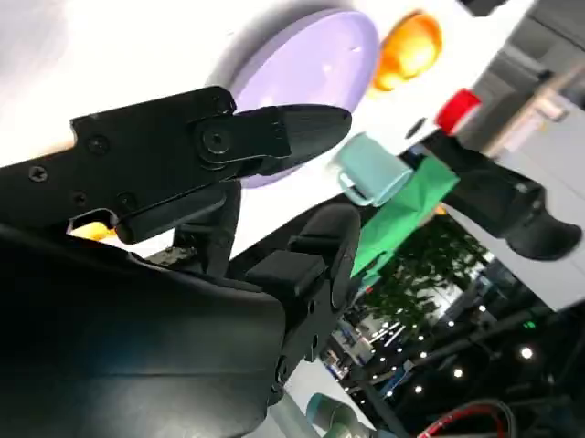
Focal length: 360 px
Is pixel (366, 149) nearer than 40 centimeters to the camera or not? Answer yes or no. no
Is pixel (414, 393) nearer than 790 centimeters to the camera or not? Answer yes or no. yes
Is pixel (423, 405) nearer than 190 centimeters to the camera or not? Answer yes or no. no
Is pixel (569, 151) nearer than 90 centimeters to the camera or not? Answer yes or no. no
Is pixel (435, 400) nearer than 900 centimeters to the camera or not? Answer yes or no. yes
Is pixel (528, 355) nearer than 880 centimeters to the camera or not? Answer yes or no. yes
